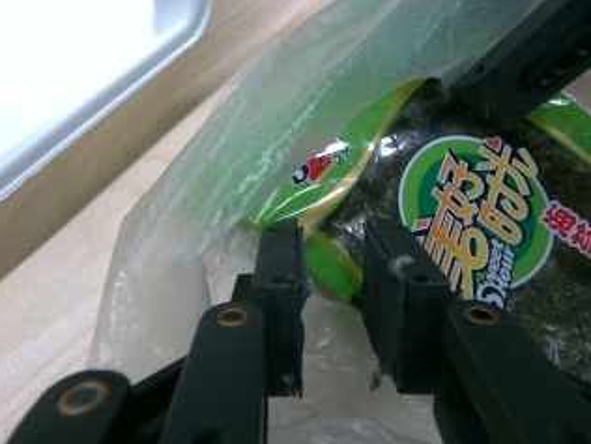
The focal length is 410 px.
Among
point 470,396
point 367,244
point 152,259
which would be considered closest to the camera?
point 470,396

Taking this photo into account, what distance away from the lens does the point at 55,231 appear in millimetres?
127

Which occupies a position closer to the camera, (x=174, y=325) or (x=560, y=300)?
(x=174, y=325)

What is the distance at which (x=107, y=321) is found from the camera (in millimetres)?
122

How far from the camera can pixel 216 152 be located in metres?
0.131

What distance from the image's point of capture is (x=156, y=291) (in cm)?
11.2

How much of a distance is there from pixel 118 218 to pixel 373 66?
0.324 ft

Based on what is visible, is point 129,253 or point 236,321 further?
point 129,253

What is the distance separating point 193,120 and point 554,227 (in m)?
0.128

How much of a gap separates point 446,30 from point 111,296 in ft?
0.445

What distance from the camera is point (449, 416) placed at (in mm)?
68

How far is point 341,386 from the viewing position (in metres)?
0.109

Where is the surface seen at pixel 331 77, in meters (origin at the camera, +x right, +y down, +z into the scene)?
(0.012, -0.047, 0.132)

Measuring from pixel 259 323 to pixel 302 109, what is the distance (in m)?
0.076

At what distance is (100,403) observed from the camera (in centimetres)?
5.4

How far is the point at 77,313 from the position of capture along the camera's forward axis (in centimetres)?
12.3

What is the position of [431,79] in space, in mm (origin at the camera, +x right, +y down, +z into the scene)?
(47, -49, 139)

